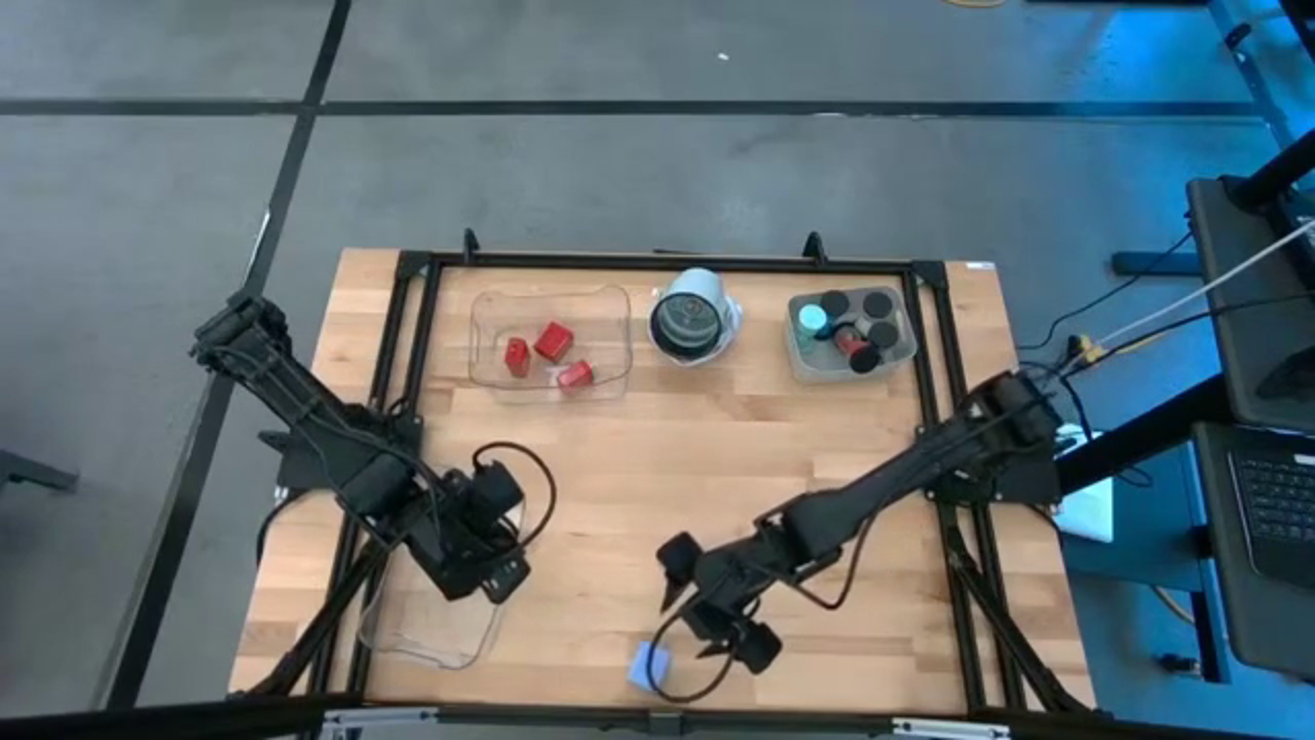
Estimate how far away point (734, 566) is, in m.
0.690
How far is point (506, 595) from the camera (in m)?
0.717
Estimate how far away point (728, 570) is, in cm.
69.5
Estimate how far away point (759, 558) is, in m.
0.698
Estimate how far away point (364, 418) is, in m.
0.899
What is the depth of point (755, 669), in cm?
77.3
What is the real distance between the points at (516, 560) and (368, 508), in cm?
17.6
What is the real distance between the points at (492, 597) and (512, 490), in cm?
11.6
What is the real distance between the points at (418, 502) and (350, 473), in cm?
6.9
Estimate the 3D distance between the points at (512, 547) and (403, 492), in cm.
15.3
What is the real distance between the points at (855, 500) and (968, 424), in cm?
13.9
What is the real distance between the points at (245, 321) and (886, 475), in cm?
70.1
